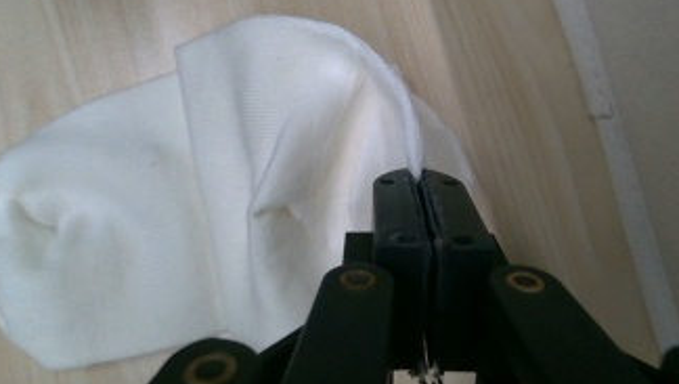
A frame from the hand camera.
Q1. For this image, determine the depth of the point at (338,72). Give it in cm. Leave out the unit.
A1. 11.5

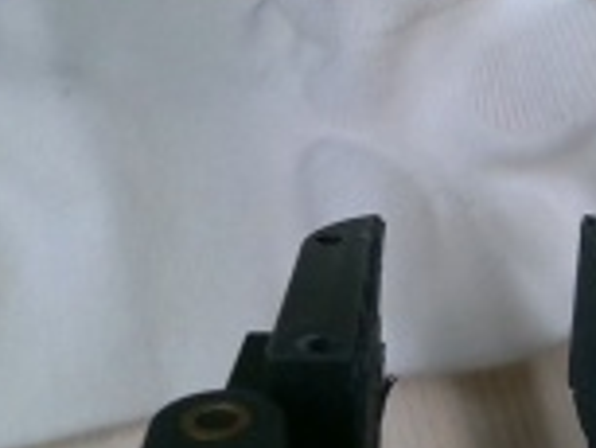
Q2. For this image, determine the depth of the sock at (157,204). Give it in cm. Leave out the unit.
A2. 15.1

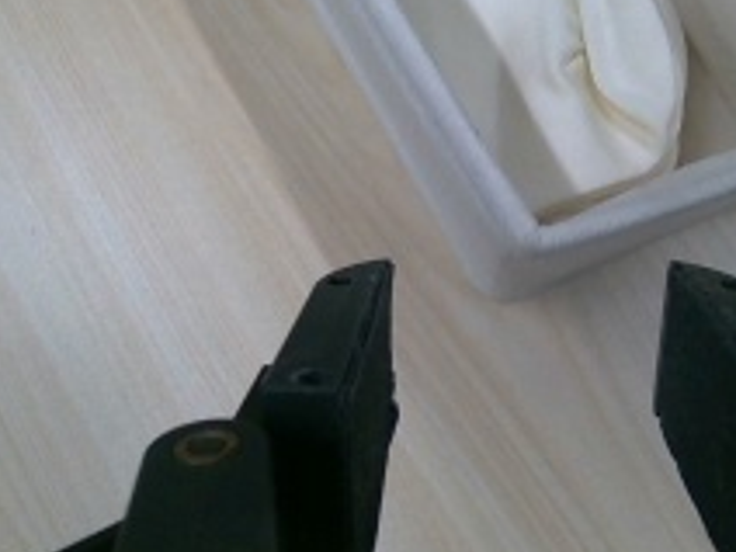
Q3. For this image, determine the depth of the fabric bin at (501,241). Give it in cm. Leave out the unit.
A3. 14.3

